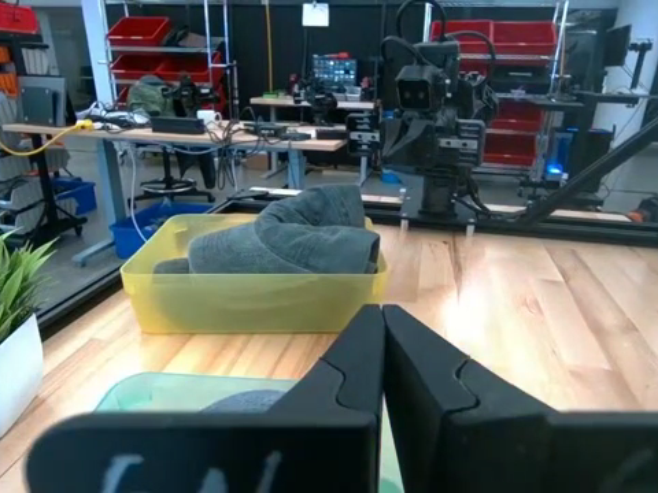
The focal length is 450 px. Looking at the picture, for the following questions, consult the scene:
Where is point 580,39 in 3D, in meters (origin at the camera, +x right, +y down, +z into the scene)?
(2.154, -1.779, 3.721)

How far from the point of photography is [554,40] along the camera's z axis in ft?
12.375

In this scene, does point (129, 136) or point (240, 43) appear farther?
point (240, 43)

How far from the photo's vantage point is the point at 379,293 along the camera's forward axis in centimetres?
44.8

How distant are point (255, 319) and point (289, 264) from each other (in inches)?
2.54

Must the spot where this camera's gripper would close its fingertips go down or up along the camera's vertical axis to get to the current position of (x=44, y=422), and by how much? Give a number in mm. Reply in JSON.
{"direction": "down", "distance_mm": 112}

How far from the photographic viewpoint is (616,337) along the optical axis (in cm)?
45.4

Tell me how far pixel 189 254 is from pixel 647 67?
4.479m

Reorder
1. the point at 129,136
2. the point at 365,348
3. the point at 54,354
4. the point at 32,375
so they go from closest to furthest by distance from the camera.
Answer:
the point at 365,348
the point at 32,375
the point at 54,354
the point at 129,136

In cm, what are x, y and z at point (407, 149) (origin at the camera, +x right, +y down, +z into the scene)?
(9.9, -12.1, 55.5)

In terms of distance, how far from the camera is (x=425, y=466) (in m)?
0.069

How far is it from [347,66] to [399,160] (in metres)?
4.138

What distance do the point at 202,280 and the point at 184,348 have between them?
6.7 centimetres

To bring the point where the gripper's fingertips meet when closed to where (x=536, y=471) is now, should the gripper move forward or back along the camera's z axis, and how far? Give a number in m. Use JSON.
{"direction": "back", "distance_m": 0.073}

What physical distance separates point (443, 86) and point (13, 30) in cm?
311.0

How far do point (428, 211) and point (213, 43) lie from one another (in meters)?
4.264

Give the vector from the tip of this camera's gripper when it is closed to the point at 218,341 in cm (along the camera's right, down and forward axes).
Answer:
(-12.0, 7.2, 32.5)

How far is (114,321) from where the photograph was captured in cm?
46.6

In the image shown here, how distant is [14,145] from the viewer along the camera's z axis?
111.64 inches

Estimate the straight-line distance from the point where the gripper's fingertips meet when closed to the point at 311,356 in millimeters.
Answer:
314

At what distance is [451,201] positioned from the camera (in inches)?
29.69

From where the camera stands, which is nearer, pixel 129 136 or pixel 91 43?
pixel 129 136

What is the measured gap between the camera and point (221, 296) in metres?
0.429

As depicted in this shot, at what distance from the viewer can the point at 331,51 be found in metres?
4.355

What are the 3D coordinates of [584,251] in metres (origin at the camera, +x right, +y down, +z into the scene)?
(0.405, 0.008, 0.687)

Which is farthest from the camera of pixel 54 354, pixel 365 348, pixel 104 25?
pixel 104 25

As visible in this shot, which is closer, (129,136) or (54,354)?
(54,354)
